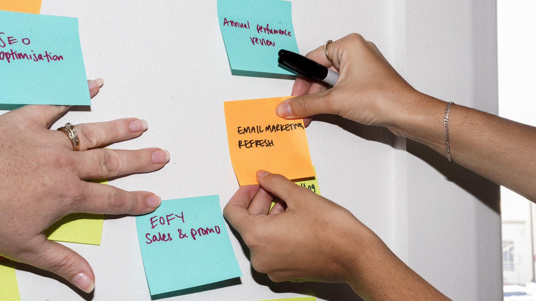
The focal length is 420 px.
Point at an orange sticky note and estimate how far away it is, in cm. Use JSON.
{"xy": [265, 140], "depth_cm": 37.3}
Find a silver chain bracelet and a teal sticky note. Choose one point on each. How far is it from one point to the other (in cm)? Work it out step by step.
Silver chain bracelet: pixel (447, 130), depth ≈ 38.4 cm
Teal sticky note: pixel (186, 244), depth ≈ 34.5 cm
Gap in the image plane ≈ 24.7 cm
Depth gap = 38.4 - 34.5 = 3.9 cm
Total distance = sqrt(gap in the image plane^2 + depth gap^2) = sqrt(24.7^2 + 3.9^2) = 25.0 cm
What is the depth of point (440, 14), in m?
0.442
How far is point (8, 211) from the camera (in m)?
0.283
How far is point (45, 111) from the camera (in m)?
0.311
